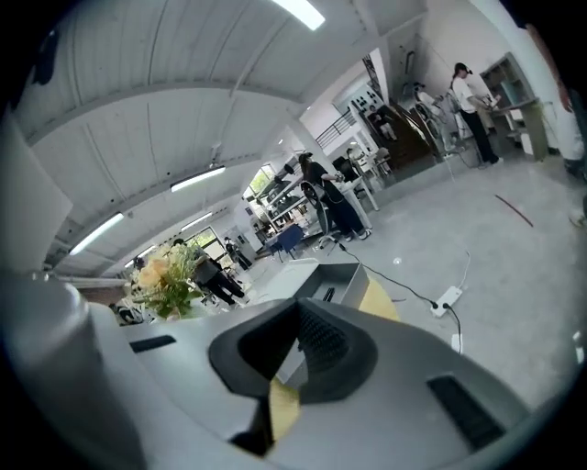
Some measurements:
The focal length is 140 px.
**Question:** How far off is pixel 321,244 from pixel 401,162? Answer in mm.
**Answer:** 3457 mm

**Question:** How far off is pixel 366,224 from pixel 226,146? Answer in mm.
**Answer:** 3145 mm

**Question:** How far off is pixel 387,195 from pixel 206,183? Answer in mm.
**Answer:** 4383 mm

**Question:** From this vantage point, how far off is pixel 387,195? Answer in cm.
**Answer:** 248.9 cm

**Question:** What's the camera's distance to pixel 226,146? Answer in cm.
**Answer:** 248.1 cm

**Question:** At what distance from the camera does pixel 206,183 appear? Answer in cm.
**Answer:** 322.1 cm

